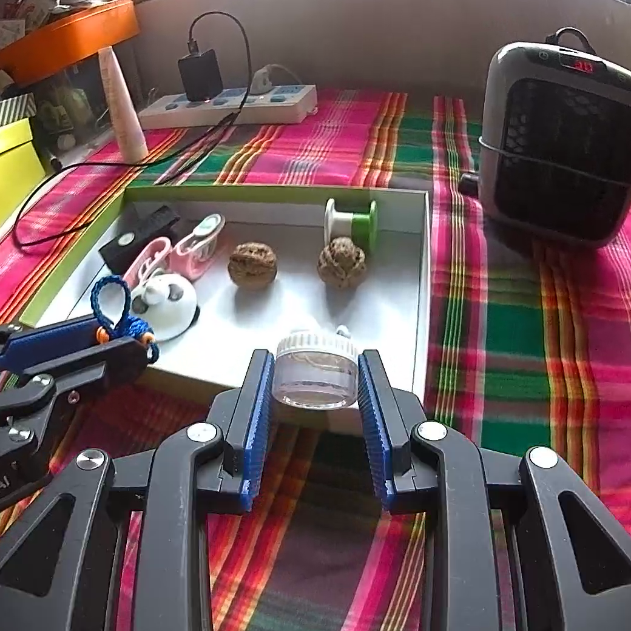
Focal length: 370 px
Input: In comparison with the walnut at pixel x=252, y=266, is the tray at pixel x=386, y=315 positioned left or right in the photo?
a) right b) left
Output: a) right
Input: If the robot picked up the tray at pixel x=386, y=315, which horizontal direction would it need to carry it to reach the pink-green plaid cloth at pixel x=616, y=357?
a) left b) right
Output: b) right
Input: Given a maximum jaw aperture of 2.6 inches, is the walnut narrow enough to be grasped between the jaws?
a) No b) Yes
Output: b) Yes
